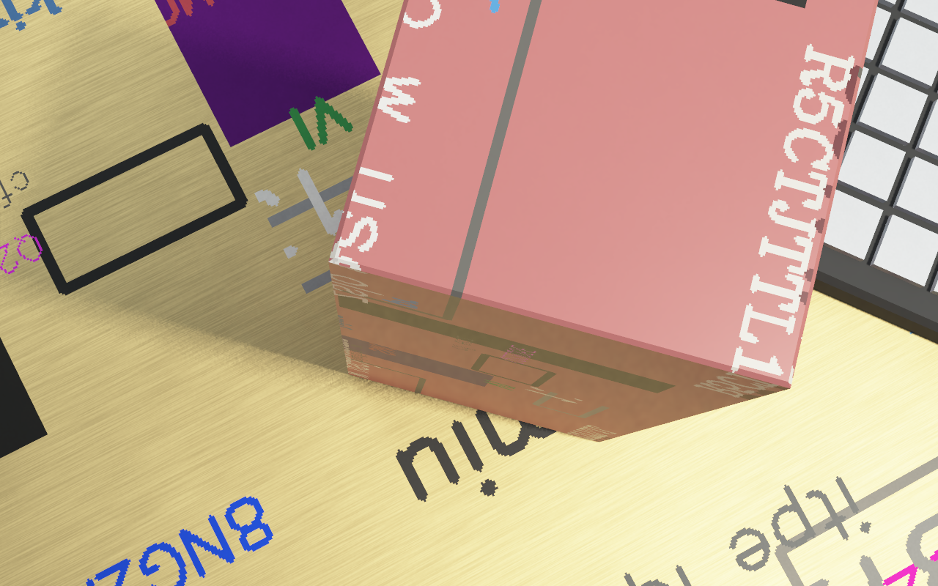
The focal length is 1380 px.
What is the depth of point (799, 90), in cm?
22.3
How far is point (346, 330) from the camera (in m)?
0.295
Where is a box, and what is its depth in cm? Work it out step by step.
Pixel: (596, 204)
Endpoints: (364, 136), (823, 240)
Span in the image = sqrt((823 - 364)^2 + (240 - 136)^2) = 471 px
True span ≈ 7.5 cm
Depth = focal length * true span / span in the image = 1380 * 7.5 / 471 = 22.0 cm
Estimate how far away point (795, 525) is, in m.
0.400
